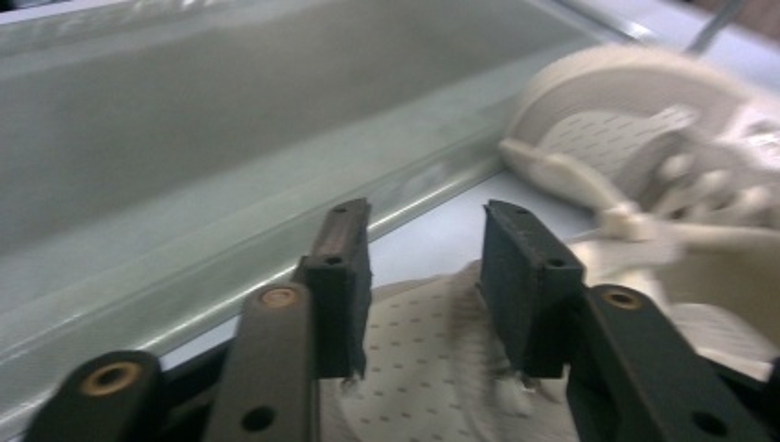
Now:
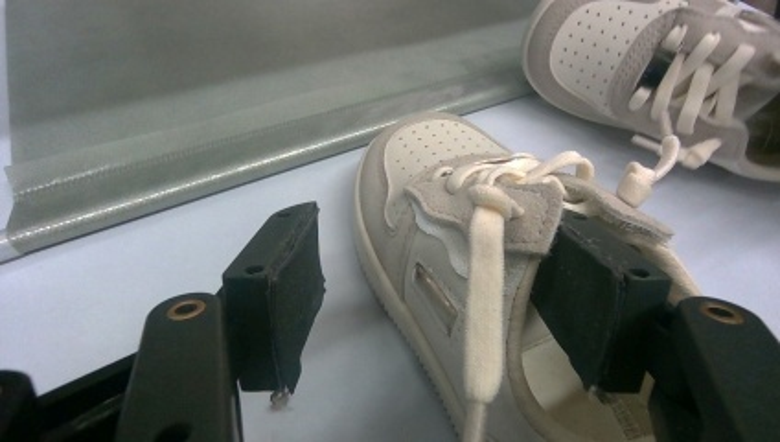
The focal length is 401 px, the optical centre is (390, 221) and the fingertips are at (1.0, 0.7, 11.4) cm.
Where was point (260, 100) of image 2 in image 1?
[214, 212]
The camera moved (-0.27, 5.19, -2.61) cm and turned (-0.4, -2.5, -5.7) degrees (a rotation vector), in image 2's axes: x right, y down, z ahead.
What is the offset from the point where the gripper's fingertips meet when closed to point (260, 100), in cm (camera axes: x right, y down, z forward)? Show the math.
Same point in image 1: (214, 212)
Lens distortion: small
Corrected for the turn = (214, 212) rotated by (0.4, 2.5, 5.7) degrees = (236, 193)
Parallax in y = 193 − 100 = 93 px
Pixels from centre = 193 − 221 = -28 px
Depth = (focal length × move down − pixels from centre × move ahead) / parallax = (401 × 5.19 − (-28) × (-2.61)) / 93 = (2081.19 − 73.08) / 93 = 2008.11 / 93 = 21.6 cm
Right of the camera = (x − centre x) × depth / focal length = (260 − 390) × 21.6 / 401 = -7.0 cm
Down from the camera = (y − centre y) × depth / focal length = (100 − 221) × 21.6 / 401 = -6.5 cm
Offset = (right, down, depth) − fingertips = (-7.0, -6.5, 21.6) − (1.0, 0.7, 11.4) = (-8.0, -7.2, 10.2) cm
If I closed now, would that point be between the fingertips? no
